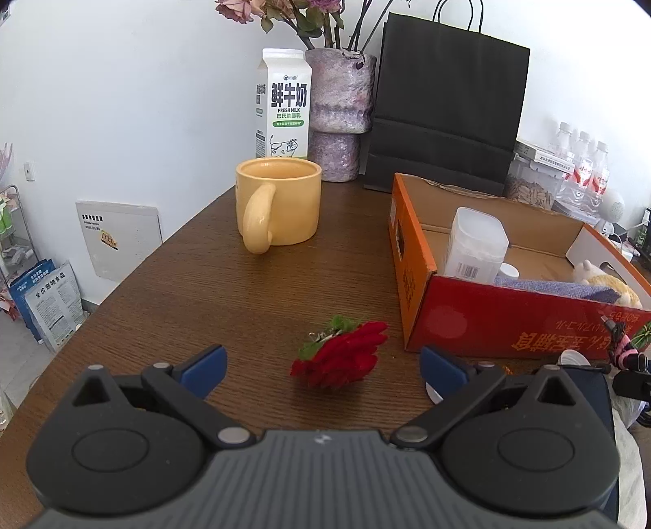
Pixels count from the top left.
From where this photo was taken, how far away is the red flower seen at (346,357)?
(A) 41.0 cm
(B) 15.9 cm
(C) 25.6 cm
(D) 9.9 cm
B
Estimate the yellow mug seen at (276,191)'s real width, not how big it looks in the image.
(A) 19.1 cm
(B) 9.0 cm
B
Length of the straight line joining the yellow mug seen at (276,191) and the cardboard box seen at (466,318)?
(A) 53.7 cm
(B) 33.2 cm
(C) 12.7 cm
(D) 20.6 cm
D
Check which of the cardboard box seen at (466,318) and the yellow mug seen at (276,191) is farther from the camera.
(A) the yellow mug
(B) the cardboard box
A
